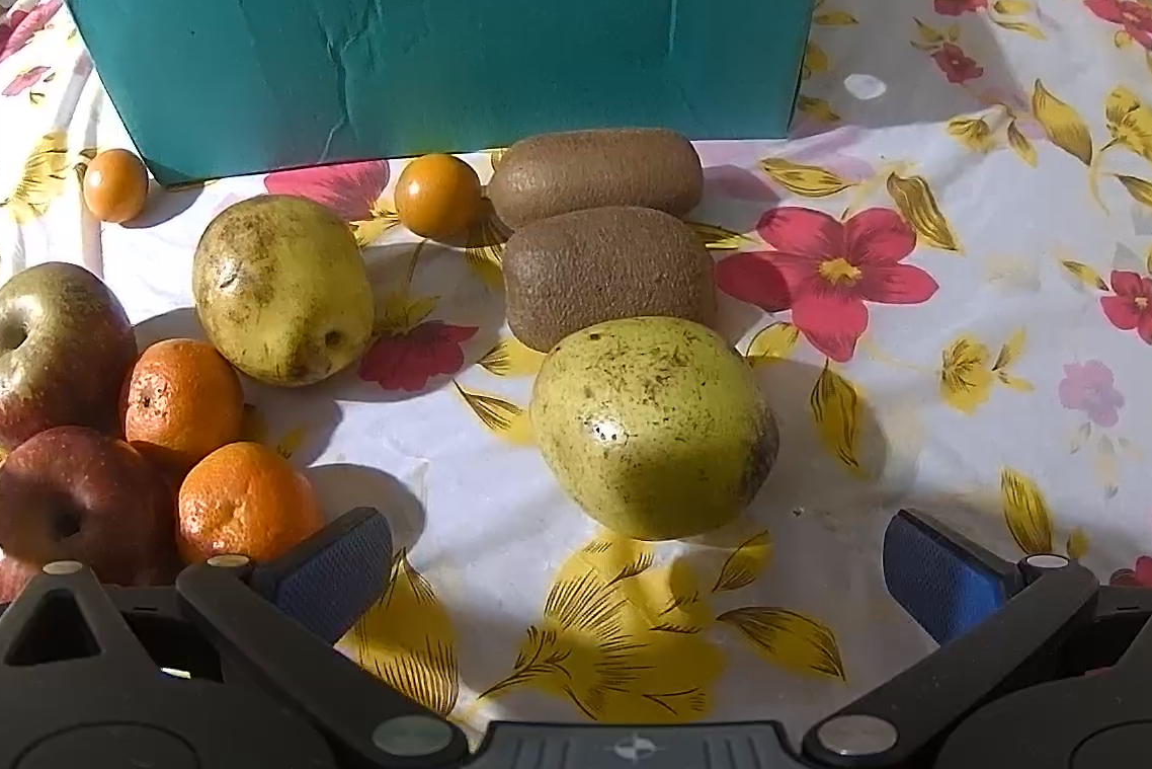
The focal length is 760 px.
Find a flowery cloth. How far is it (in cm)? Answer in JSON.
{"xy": [1060, 275], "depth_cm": 27.1}
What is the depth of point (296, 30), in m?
0.226
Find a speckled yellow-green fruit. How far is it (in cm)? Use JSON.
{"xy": [655, 426], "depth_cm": 17.4}
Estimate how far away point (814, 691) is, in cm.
18.5
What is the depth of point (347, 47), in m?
0.237
